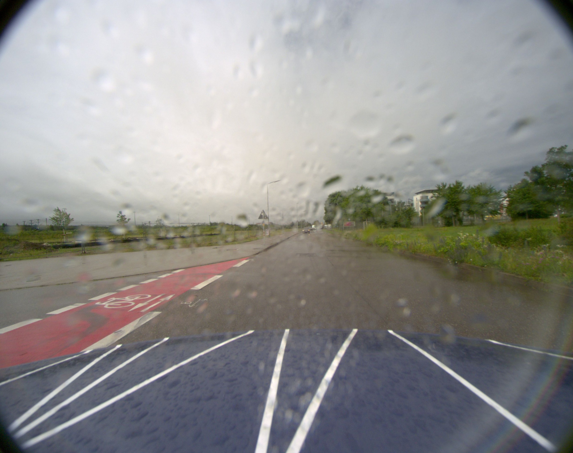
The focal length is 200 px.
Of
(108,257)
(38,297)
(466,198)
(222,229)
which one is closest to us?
(38,297)

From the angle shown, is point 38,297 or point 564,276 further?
point 38,297

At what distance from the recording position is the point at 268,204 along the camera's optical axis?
3144 cm

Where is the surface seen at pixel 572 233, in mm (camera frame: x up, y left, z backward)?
(-148, -8236, -5816)

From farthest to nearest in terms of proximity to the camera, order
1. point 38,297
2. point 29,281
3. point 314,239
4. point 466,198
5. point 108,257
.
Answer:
point 466,198, point 314,239, point 108,257, point 29,281, point 38,297

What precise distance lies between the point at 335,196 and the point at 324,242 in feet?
187

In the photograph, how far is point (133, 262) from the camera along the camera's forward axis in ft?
34.8

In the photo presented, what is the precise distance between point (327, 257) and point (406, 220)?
28.9 meters

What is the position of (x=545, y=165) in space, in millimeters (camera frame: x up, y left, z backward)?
(7554, -30814, -24040)

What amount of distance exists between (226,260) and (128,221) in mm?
41112

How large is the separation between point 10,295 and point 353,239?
21.7 meters

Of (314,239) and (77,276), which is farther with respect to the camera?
(314,239)

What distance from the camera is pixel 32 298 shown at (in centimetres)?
538

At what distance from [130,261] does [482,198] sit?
6283cm

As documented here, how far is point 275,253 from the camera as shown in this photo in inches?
492

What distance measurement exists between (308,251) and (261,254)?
10.0ft

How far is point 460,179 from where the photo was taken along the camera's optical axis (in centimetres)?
3765

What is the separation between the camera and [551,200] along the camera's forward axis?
24.1 m

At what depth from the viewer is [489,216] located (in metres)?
53.6

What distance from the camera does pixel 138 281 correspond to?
6542 millimetres

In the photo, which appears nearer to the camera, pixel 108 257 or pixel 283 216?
pixel 108 257

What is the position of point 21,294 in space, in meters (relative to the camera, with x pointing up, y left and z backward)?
(-1.93, 7.87, -5.96)

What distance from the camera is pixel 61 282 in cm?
692
